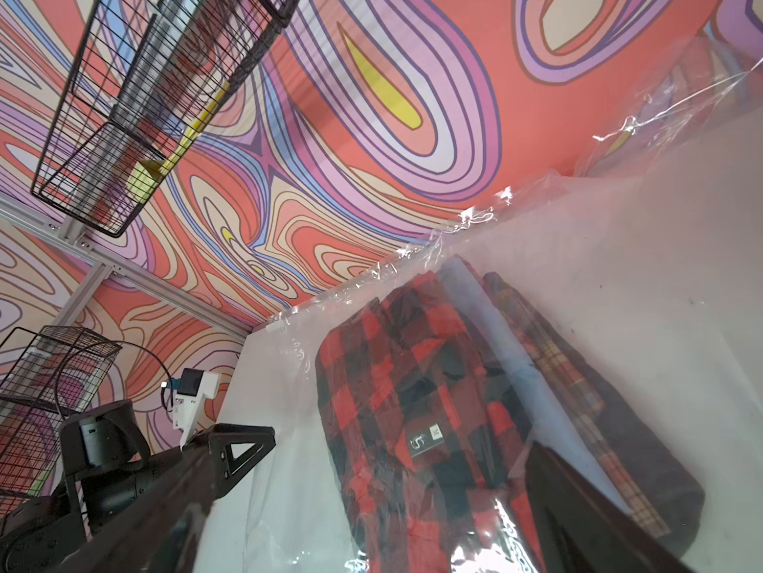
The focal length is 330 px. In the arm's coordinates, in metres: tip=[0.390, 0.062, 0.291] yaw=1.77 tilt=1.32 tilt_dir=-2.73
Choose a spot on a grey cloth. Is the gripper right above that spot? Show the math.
Grey cloth: pixel (552, 427)
Spot straight below the gripper: (613, 566)
Gap right in the image ≈ 0.005 m (measured in the arm's xy plane; from this camera angle, the point appears left of the landing spot)
Gap up in the image ≈ 0.076 m
Image right, in the arm's axes = (cos(yaw), sin(yaw)) = (cos(1.77), sin(1.77)) = (-0.198, 0.980)
Image up, in the arm's axes = (-sin(yaw), cos(yaw)) = (-0.980, -0.198)
Move = gap right × image right + gap up × image up = 0.005 × (-0.198, 0.980) + 0.076 × (-0.980, -0.198) = (-0.075, -0.010) m
New position = tip + move = (0.390, 0.062) + (-0.075, -0.010) = (0.315, 0.052) m
Length of the move = √((-0.075)² + (-0.010)²) = 0.076 m
Lined up (within 0.02 m)? 0.076 ≥ 0.02, so no
